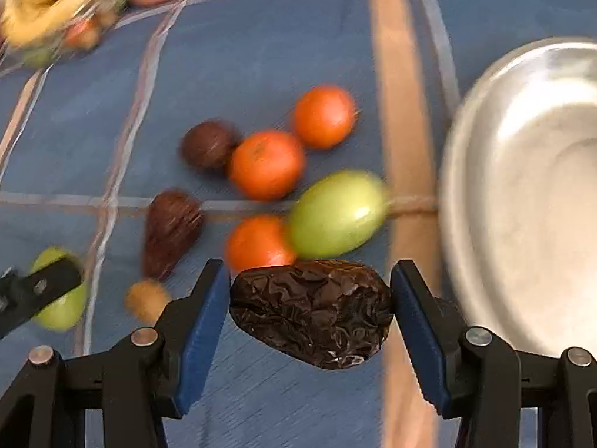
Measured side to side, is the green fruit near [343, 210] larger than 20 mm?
yes
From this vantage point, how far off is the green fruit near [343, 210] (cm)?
16.1 cm
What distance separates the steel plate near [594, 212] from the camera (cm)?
15.7 cm
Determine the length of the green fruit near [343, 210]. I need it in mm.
50 mm
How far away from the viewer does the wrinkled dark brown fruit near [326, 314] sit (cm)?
9.7 cm
